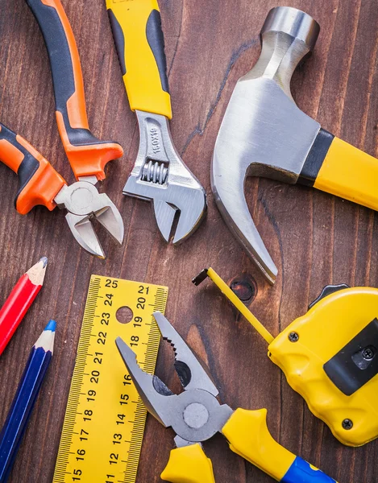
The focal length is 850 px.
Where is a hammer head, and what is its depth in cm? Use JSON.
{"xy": [264, 127], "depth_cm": 42.8}
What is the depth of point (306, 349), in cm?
41.4
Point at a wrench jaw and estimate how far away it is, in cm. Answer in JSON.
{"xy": [166, 180], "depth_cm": 43.6}
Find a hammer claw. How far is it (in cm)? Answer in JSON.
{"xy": [240, 218], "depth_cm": 42.6}
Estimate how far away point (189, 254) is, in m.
0.445
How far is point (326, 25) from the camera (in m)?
0.457
